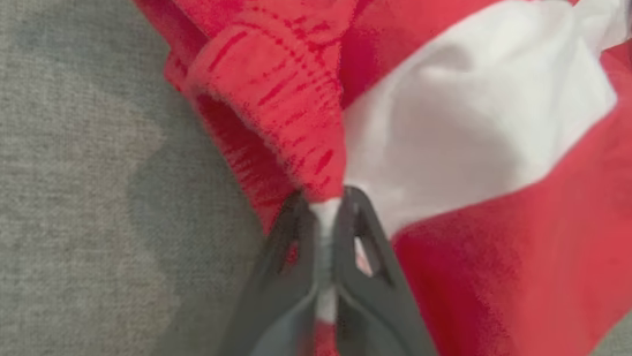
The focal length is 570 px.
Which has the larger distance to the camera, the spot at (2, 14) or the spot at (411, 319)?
I think the spot at (2, 14).
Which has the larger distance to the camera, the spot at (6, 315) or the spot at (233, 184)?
I think the spot at (233, 184).
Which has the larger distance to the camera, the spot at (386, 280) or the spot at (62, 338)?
I think the spot at (62, 338).
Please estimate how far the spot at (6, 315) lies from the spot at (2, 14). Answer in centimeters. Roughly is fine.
7 centimetres
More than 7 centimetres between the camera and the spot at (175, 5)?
Yes
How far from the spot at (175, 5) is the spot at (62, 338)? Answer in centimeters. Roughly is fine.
About 7 centimetres, straight-line.
